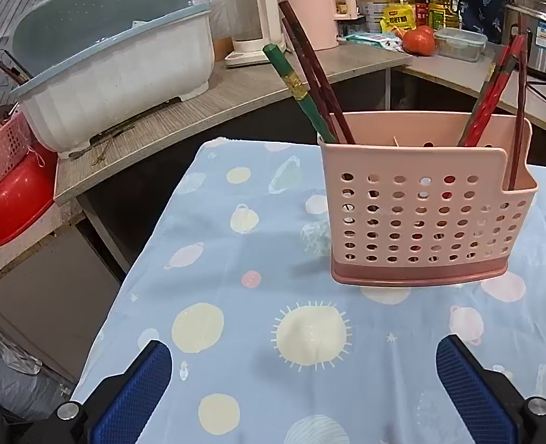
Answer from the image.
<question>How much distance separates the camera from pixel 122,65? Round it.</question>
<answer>Its depth is about 0.49 m.</answer>
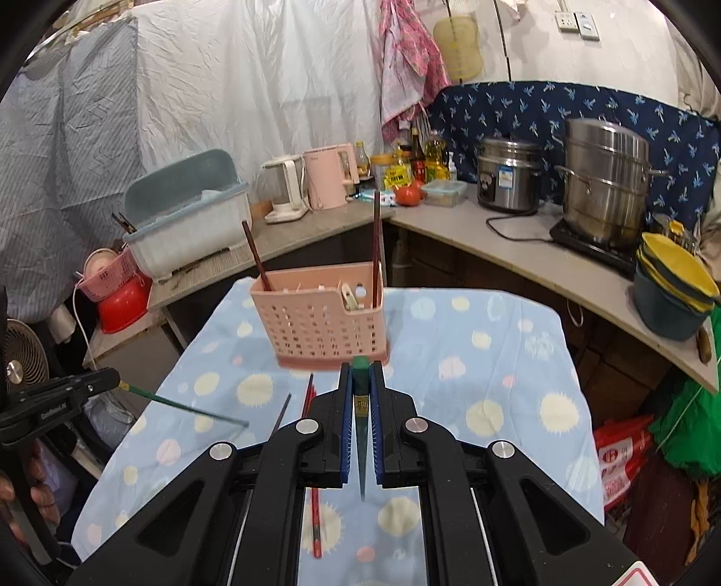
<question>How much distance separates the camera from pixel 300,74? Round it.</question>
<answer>Its depth is about 0.84 m.</answer>
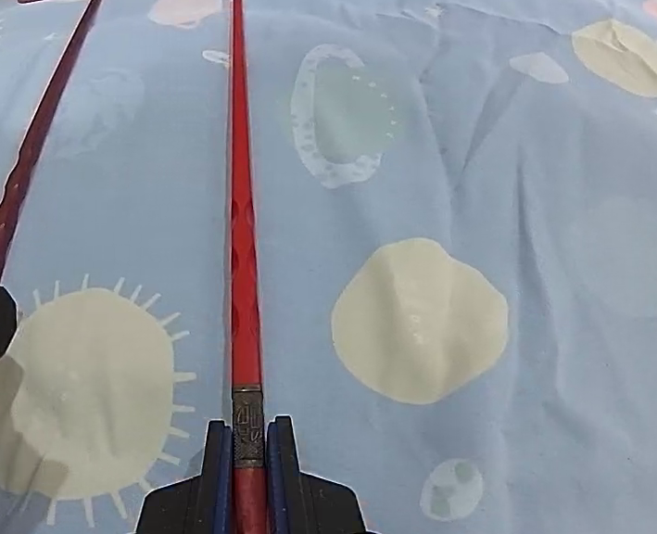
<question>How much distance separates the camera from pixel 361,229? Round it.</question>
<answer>Its depth is about 0.16 m.</answer>
